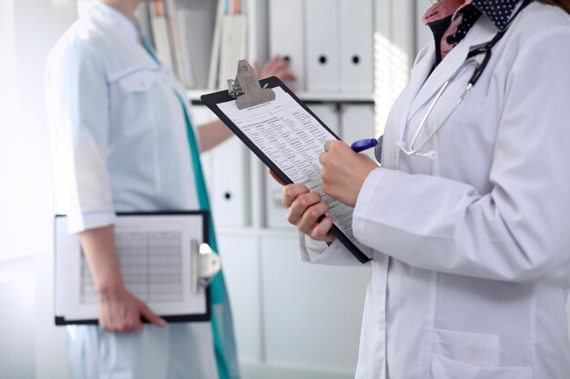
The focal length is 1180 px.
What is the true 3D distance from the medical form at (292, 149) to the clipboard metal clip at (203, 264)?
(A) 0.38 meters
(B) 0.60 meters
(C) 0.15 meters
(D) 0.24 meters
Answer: (B)
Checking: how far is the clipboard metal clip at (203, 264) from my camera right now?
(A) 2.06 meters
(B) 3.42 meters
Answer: (A)
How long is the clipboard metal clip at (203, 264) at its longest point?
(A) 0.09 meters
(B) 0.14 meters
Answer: (A)
